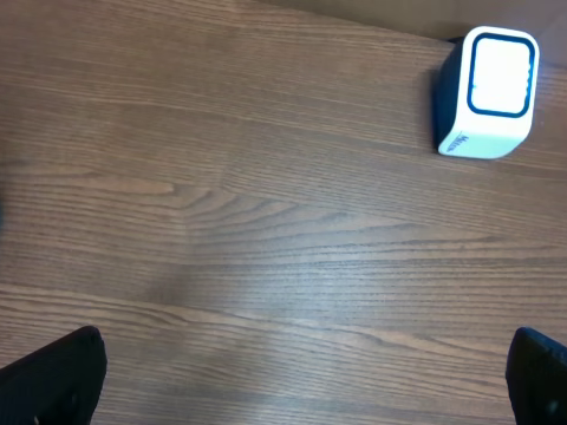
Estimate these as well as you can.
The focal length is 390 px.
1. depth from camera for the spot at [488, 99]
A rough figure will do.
About 40 cm
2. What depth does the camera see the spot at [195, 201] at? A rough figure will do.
About 41 cm
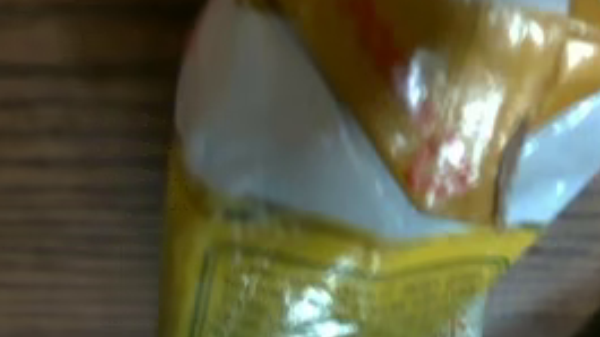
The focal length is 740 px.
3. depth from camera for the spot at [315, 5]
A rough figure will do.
About 7 cm
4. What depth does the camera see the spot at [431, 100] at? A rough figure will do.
About 7 cm
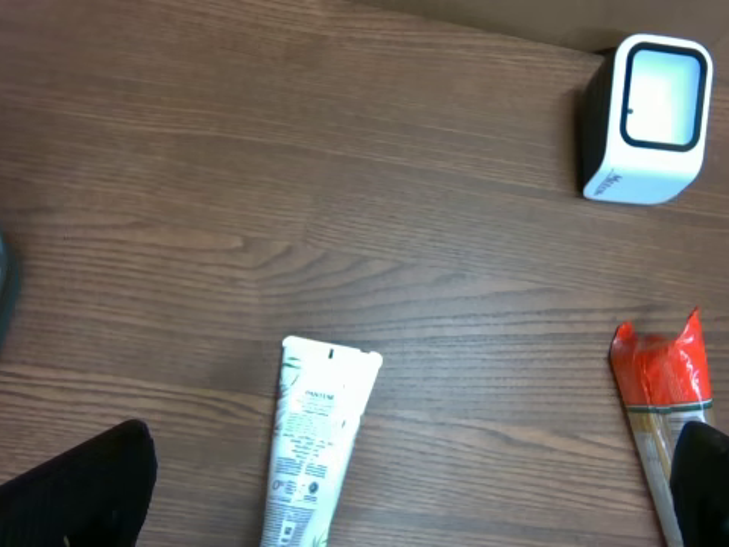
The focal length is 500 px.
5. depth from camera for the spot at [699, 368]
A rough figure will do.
About 37 cm
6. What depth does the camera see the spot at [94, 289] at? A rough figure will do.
About 40 cm
